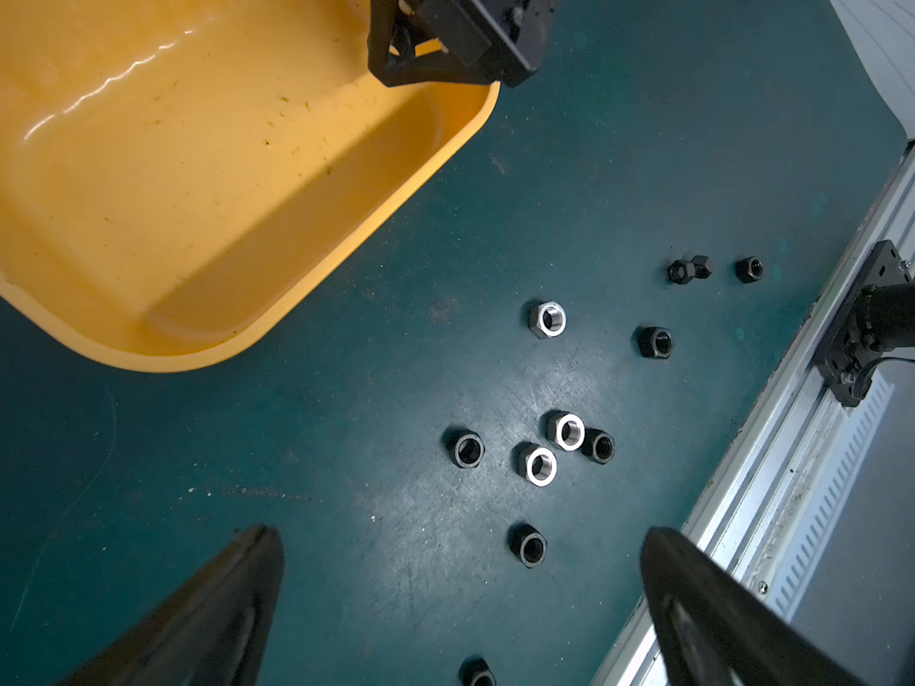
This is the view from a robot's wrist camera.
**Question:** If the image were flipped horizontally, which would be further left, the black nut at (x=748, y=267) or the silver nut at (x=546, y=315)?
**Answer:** the black nut

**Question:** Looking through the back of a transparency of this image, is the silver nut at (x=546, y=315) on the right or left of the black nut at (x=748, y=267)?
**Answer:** right

